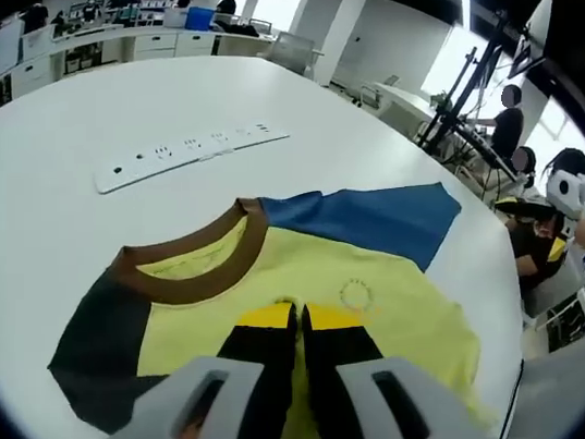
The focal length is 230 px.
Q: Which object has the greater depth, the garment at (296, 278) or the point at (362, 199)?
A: point at (362, 199)
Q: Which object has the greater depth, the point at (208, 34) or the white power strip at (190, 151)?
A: point at (208, 34)
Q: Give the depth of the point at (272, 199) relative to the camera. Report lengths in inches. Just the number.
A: 9.1
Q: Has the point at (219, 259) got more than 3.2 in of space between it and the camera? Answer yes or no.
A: yes
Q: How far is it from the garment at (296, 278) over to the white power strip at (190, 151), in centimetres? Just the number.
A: 19.6
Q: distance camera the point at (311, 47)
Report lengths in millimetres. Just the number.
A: 2065
